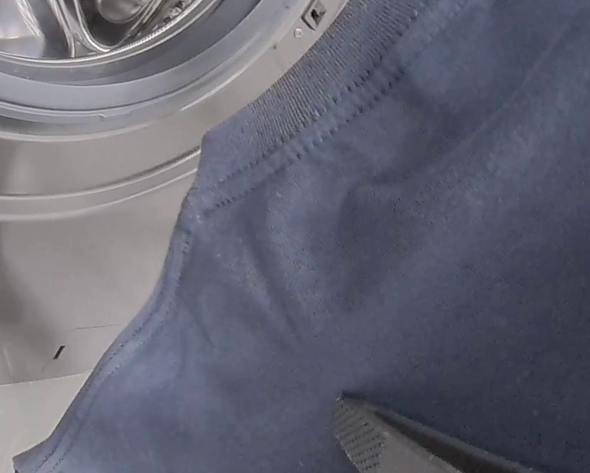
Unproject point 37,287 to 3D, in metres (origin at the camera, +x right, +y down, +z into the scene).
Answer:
(-0.195, 0.043, 0.236)

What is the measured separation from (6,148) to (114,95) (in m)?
0.074

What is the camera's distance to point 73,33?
1.245ft

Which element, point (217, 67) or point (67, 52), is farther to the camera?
point (67, 52)

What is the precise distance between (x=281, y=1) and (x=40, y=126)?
7.58 inches

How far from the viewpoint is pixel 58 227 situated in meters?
0.217

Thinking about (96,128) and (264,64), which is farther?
(264,64)

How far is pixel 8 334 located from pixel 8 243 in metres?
0.108

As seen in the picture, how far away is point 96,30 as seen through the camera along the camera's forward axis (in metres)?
0.406

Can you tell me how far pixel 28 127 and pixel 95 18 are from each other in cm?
34.3

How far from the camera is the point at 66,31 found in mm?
371

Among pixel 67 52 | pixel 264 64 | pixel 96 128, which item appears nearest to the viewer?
pixel 96 128

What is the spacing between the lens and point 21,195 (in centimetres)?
18.5

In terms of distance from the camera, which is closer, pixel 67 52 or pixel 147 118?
pixel 147 118

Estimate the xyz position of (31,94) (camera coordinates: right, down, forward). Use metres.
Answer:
(-0.136, -0.079, 0.154)

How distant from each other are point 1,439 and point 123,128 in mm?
325

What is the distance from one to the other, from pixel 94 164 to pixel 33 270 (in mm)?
96

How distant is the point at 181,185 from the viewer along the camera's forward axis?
284 millimetres

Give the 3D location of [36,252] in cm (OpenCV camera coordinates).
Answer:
(-17.8, 1.3, 21.5)

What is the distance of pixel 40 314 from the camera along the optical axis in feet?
0.841

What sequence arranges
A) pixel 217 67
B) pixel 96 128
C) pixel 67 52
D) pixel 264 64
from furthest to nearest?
pixel 67 52, pixel 264 64, pixel 217 67, pixel 96 128

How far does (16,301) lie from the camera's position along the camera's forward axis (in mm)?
226

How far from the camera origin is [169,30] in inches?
10.36
